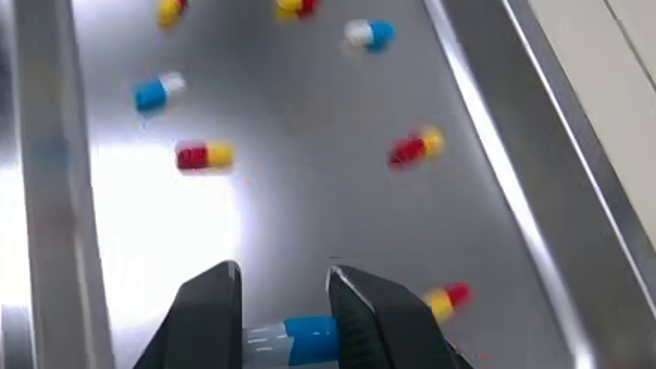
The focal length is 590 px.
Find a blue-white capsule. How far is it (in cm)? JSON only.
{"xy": [365, 33], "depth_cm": 24.7}
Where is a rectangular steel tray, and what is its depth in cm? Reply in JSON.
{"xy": [574, 324], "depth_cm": 20.6}
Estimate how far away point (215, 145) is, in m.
0.216
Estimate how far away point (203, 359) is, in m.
0.071
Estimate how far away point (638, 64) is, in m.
0.259
